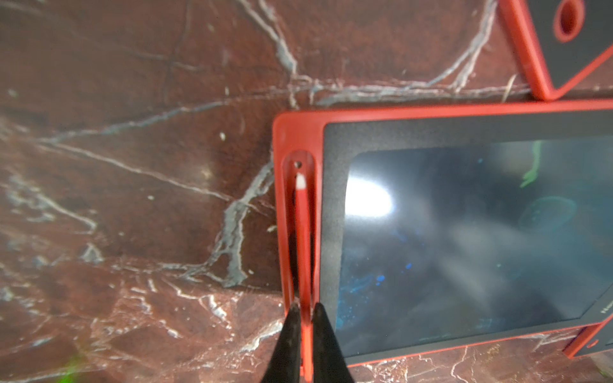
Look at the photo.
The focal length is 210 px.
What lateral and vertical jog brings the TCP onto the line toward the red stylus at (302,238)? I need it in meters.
0.001 left; 0.039 up
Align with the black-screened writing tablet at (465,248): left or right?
right
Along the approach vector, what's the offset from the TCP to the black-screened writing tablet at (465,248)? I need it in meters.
0.014
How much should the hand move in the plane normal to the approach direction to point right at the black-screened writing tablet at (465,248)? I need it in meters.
0.073 right; 0.022 up
